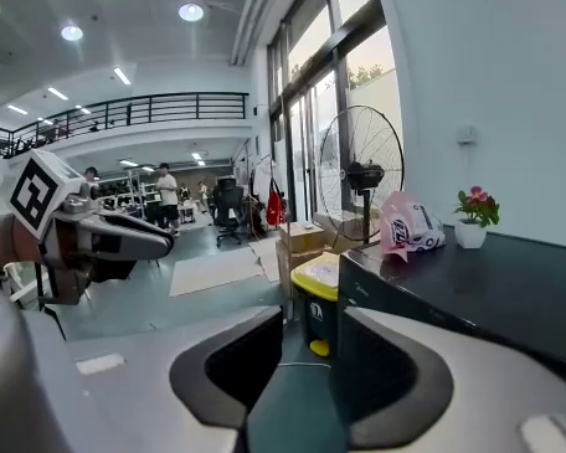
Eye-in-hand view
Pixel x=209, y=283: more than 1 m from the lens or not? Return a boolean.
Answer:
True
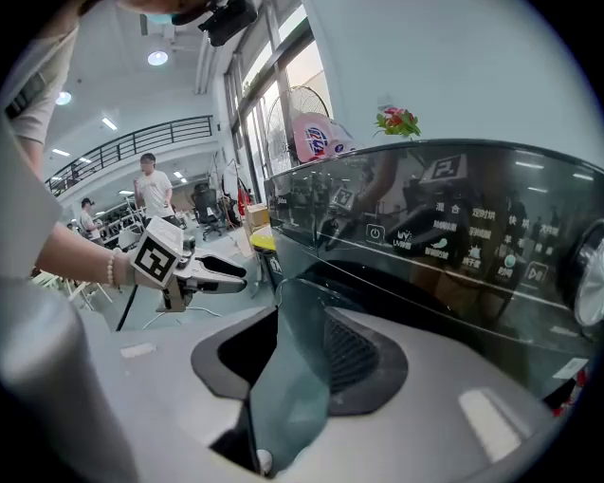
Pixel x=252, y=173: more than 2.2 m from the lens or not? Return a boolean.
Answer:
True
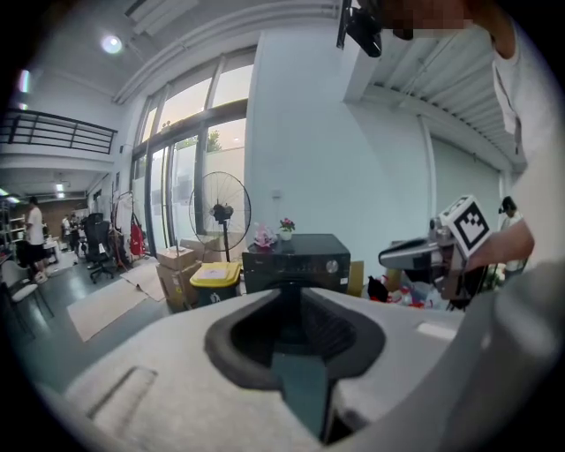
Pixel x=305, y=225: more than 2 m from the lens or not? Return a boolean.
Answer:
False
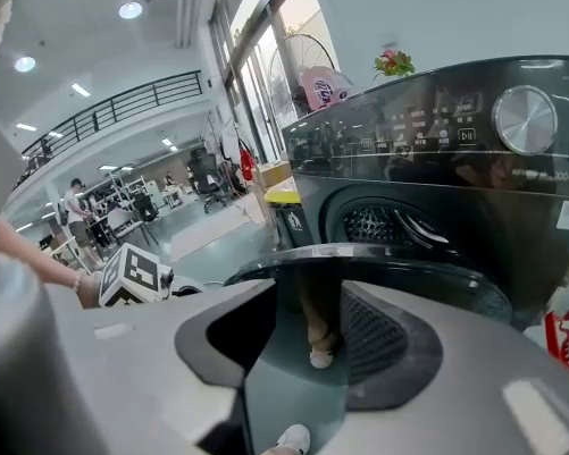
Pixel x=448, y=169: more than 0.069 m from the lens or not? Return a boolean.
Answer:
True
